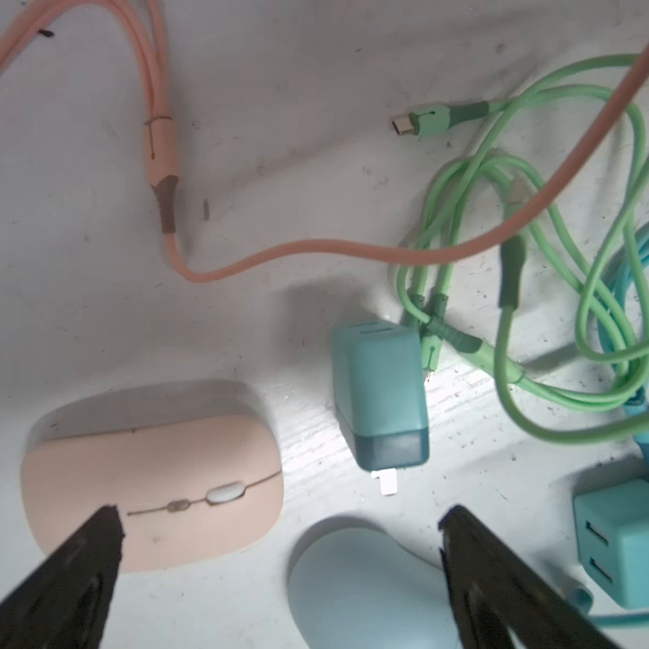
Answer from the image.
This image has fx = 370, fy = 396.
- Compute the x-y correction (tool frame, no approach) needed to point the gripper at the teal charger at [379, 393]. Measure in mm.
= right 35, then up 10
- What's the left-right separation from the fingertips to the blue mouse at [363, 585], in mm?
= right 36
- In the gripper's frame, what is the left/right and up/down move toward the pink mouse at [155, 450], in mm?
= left 48, then down 20
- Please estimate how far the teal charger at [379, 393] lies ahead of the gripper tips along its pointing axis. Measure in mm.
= 38
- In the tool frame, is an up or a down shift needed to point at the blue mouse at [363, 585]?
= down
